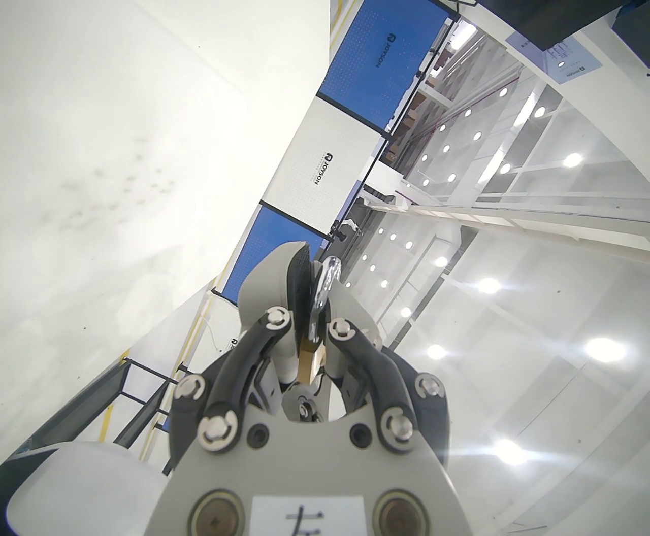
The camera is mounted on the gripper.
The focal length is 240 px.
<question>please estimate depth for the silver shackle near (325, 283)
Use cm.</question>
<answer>Depth: 11.5 cm.</answer>
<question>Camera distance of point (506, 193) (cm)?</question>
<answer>Looks like 452.9 cm.</answer>
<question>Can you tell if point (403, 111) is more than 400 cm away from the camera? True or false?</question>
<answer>false</answer>
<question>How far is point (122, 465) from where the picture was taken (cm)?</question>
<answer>37.5 cm or so.</answer>
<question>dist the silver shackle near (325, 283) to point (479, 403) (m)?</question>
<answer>Approximately 5.403 m.</answer>
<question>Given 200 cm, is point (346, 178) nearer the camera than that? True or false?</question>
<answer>false</answer>
